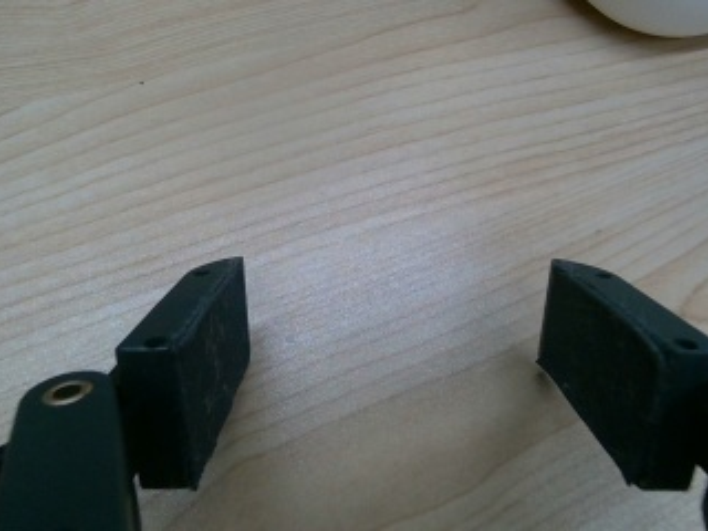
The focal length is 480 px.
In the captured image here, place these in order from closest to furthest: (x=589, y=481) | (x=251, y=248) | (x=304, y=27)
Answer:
(x=589, y=481)
(x=251, y=248)
(x=304, y=27)

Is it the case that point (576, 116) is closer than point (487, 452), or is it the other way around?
point (487, 452)

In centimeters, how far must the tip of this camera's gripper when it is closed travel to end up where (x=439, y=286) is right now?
1.3

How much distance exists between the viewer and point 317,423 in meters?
0.099

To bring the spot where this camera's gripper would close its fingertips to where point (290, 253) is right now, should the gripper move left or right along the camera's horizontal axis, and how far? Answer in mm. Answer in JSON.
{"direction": "left", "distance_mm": 24}

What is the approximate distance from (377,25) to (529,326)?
11.8 centimetres

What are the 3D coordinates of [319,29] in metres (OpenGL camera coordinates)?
(-0.012, 0.082, -0.166)

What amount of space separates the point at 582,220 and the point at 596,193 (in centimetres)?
1.1

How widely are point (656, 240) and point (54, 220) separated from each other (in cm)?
15.6

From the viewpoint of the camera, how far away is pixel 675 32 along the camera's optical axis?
0.159 m

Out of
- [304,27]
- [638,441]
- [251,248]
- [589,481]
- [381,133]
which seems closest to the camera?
[638,441]

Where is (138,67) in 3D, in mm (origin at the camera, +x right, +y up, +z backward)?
(-69, 63, -151)

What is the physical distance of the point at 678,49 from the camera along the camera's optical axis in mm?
170

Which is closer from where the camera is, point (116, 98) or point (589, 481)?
point (589, 481)

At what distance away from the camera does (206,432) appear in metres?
0.072

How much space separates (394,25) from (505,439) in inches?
5.53

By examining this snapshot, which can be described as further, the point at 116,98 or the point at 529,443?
the point at 116,98

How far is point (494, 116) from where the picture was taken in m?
0.148

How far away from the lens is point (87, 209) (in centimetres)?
12.3

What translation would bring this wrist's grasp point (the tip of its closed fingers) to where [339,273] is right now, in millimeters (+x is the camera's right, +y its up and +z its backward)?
(-12, 6, -4)

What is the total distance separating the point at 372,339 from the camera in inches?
4.29

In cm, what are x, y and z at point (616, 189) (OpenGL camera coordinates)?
(7.4, 2.2, -13.6)

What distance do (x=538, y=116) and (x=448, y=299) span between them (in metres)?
0.073

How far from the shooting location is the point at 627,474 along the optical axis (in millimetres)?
66

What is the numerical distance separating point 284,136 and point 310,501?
0.316 feet

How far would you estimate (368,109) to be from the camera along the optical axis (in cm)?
14.7

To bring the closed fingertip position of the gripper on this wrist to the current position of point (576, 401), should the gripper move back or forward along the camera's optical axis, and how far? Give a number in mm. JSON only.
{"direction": "back", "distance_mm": 33}
